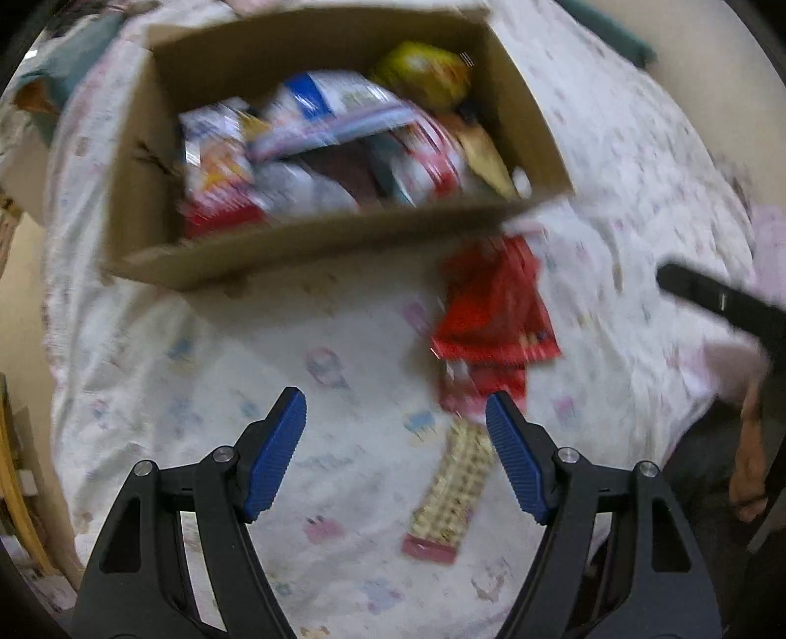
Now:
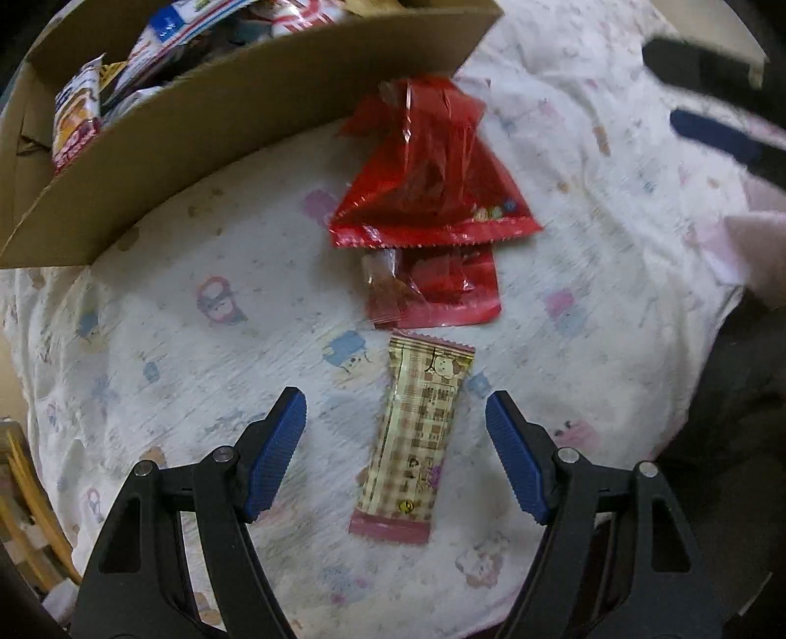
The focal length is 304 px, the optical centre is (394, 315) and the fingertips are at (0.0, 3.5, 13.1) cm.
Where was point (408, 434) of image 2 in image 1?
[457, 483]
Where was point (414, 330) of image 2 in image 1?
[470, 416]
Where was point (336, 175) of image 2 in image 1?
[428, 289]
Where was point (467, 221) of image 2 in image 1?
[515, 346]
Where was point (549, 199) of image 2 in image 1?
[570, 331]
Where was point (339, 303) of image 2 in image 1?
[419, 388]
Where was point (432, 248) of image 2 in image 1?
[490, 362]
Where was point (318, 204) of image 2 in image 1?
[414, 314]
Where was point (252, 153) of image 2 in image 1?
[361, 251]
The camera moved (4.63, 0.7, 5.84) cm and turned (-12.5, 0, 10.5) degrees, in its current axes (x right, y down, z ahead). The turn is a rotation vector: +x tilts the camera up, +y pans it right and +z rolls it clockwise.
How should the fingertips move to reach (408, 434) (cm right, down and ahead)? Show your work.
In image 1: (457, 483)
Lens distortion: too large to triangulate
Depth by eye ≈ 12.1 cm
Right of the camera ≈ 0.6 cm
Down from the camera ≈ 5.0 cm
From the fingertips = (right, down, depth) - fingertips = (0.6, 5.0, 12.1) - (0.0, 3.5, 13.1) = (0.6, 1.5, -1.0) cm
Is that point where the fingertips would close? maybe
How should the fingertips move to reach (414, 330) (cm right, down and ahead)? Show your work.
In image 1: (470, 416)
Lens distortion: too large to triangulate
Depth by eye ≈ 13.6 cm
Right of the camera = (x - centre x) · depth / focal length = (414 - 394) · 13.6 / 304 = 0.9 cm
Down from the camera = (y - centre y) · depth / focal length = (330 - 315) · 13.6 / 304 = 0.7 cm
From the fingertips = (right, down, depth) - fingertips = (0.9, 0.7, 13.6) - (0.0, 3.5, 13.1) = (0.9, -2.8, 0.5) cm
Is that point where the fingertips would close? no
